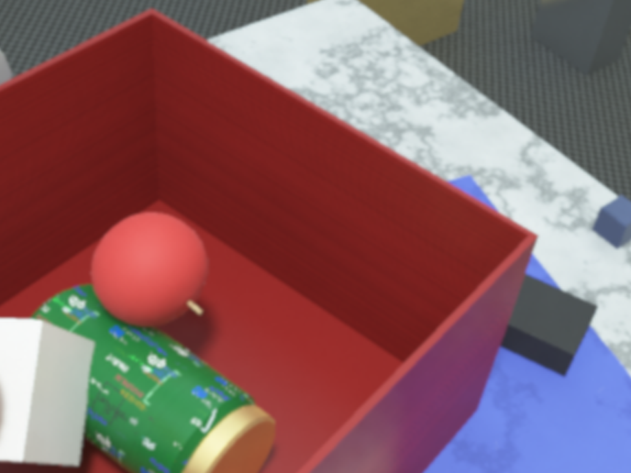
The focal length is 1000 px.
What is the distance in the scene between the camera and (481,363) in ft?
1.982

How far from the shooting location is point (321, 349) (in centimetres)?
69.4

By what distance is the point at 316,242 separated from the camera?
68.3cm

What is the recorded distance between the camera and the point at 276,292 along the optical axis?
0.728 meters

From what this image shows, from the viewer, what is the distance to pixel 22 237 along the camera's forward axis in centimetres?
68.0

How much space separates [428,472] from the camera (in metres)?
0.634

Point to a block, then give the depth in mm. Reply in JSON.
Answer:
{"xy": [619, 222], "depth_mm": 781}

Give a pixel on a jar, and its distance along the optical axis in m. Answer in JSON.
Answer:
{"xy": [164, 409], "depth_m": 0.561}

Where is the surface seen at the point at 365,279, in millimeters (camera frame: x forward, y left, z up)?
(669, -34, -29)

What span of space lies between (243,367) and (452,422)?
5.84 inches

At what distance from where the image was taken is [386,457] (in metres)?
0.530

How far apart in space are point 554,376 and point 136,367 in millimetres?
298

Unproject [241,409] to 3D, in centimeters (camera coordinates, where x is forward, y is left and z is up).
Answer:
(56.9, 4.2, -9.9)

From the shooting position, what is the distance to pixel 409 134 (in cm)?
87.6
